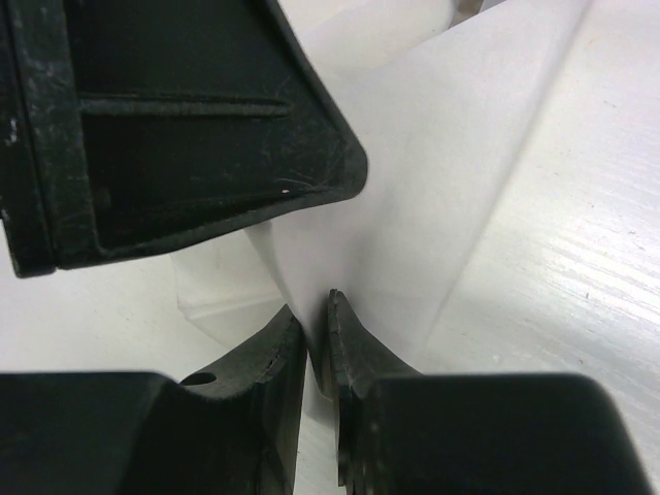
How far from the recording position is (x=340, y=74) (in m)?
0.169

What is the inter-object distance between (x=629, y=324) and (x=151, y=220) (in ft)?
0.477

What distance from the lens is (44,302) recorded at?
0.227 m

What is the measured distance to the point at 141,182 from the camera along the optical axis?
2.81 inches

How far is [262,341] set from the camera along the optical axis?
0.097 m

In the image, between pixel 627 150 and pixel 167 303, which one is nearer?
pixel 627 150

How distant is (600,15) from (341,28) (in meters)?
0.095

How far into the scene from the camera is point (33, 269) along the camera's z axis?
0.184 feet

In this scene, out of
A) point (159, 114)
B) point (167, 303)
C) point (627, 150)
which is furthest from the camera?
point (167, 303)

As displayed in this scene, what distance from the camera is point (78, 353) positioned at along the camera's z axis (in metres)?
0.216

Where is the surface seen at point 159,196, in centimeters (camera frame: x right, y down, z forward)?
(-3.2, -1.0, 7.4)

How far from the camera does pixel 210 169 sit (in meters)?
0.080

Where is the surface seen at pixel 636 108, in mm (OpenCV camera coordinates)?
(101, -47, 134)

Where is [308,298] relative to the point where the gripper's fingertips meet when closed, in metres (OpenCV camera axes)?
(-0.004, 0.000, 0.016)

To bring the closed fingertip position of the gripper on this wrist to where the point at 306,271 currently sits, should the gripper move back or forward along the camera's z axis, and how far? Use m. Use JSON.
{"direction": "forward", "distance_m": 0.020}

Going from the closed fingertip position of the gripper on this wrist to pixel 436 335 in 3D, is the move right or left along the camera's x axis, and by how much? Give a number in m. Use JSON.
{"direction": "right", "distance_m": 0.045}

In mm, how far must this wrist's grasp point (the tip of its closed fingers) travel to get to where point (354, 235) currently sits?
30

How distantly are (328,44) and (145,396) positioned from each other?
171mm

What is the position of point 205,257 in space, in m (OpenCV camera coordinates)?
(-0.059, 0.003, 0.189)

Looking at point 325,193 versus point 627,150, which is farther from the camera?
point 627,150

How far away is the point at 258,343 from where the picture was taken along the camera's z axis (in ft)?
0.315

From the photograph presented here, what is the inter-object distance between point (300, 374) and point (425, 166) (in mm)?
85

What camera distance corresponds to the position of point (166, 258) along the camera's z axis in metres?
0.199

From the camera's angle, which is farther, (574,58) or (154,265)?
(154,265)

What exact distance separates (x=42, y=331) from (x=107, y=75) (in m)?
0.220

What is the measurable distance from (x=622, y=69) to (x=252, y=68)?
0.129 m

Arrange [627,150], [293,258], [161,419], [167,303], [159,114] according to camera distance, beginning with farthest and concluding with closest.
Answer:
1. [167,303]
2. [293,258]
3. [627,150]
4. [159,114]
5. [161,419]
